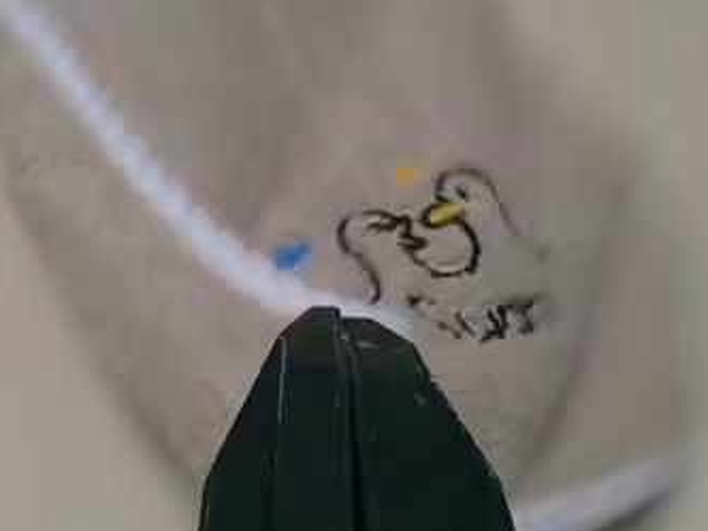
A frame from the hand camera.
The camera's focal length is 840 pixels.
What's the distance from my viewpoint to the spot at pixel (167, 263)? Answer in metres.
0.20m

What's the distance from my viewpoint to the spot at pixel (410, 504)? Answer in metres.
0.08m

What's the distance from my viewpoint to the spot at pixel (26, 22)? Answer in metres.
0.24m

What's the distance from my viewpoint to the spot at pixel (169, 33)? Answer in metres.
0.26m

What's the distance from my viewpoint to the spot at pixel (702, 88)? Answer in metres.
0.39m

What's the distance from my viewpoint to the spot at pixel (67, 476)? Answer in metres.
0.19m

